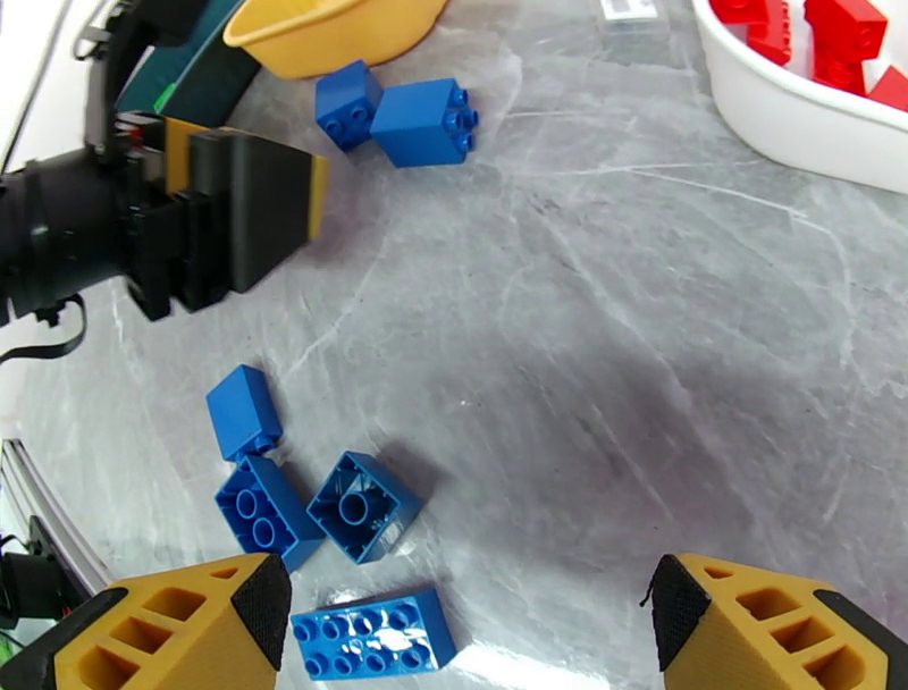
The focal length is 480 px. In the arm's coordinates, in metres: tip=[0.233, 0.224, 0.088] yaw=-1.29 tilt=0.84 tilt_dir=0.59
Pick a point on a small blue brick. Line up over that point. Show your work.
Small blue brick: at (423, 123)
Spot straight below the gripper: (545, 544)
Error right in the image ≈ -0.037 m
Error up in the image ≈ 0.175 m
Image right, in the arm's axes = (cos(yaw), sin(yaw)) = (cos(-1.29), sin(-1.29)) = (0.277, -0.961)
Image up, in the arm's axes = (-sin(yaw), cos(yaw)) = (0.961, 0.277)
Move = error right × image right + error up × image up = -0.037 × (0.277, -0.961) + 0.175 × (0.961, 0.277) = (0.158, 0.084) m
New position = tip + move = (0.233, 0.224) + (0.158, 0.084) = (0.391, 0.308) m
Distance to move = √(0.158² + 0.084²) = 0.179 m
Lined up before moving (within 0.02 m)? 0.179 ≥ 0.02, so no
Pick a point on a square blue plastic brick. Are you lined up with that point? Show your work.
Square blue plastic brick: at (363, 508)
Spot straight below the gripper: (545, 544)
Error right in the image ≈ -0.069 m
Error up in the image ≈ 0.014 m
Image right, in the arm's axes = (cos(yaw), sin(yaw)) = (cos(-1.29), sin(-1.29)) = (0.277, -0.961)
Image up, in the arm's axes = (-sin(yaw), cos(yaw)) = (0.961, 0.277)
Move = error right × image right + error up × image up = -0.069 × (0.277, -0.961) + 0.014 × (0.961, 0.277) = (-0.006, 0.070) m
New position = tip + move = (0.233, 0.224) + (-0.006, 0.070) = (0.227, 0.294) m
Distance to move = √((-0.006)² + 0.070²) = 0.070 m
Lined up (within 0.02 m)? 0.070 ≥ 0.02, so no
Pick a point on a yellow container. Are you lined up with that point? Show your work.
Yellow container: at (301, 39)
Spot straight below the gripper: (545, 544)
Error right in the image ≈ -0.117 m
Error up in the image ≈ 0.275 m
Image right, in the arm's axes = (cos(yaw), sin(yaw)) = (cos(-1.29), sin(-1.29)) = (0.277, -0.961)
Image up, in the arm's axes = (-sin(yaw), cos(yaw)) = (0.961, 0.277)
Move = error right × image right + error up × image up = -0.117 × (0.277, -0.961) + 0.275 × (0.961, 0.277) = (0.232, 0.189) m
New position = tip + move = (0.233, 0.224) + (0.232, 0.189) = (0.465, 0.413) m
Distance to move = √(0.232² + 0.189²) = 0.299 m
Lined up (within 0.02 m)? 0.299 ≥ 0.02, so no
